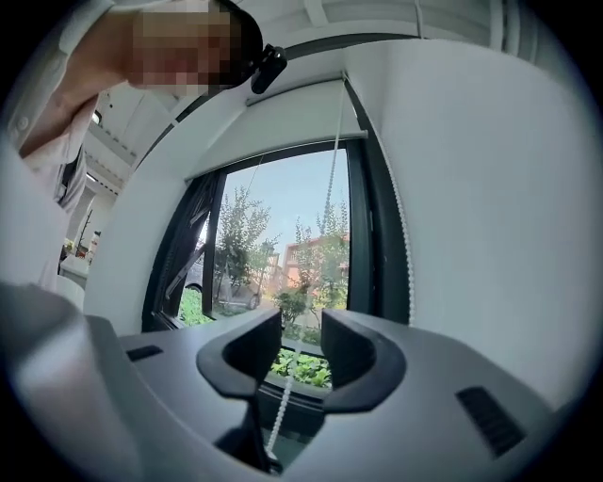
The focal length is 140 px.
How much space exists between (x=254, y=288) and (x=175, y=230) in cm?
42.0

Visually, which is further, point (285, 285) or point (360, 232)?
point (285, 285)

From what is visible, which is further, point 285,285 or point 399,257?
point 285,285

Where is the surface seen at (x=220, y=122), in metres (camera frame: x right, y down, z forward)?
(-0.493, -0.695, 0.647)

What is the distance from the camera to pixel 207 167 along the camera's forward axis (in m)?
0.519

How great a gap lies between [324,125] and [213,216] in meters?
0.633

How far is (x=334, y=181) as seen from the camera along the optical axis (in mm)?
492

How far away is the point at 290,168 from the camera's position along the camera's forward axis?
578mm

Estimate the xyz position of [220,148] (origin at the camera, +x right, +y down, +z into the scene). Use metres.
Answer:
(-0.393, -0.431, 0.562)

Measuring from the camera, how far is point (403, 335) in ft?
0.172

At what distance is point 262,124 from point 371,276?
0.703m

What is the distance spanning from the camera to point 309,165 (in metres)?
0.550

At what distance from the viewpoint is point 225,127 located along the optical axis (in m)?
0.696

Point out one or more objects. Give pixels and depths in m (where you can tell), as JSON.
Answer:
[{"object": "chain", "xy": [281, 409]}, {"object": "white blind", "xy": [273, 122], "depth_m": 0.492}]

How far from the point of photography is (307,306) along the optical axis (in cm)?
44.0

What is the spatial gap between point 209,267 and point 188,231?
199 mm

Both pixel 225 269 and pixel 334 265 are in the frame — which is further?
pixel 225 269

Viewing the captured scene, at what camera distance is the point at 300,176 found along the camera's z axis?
1.802ft
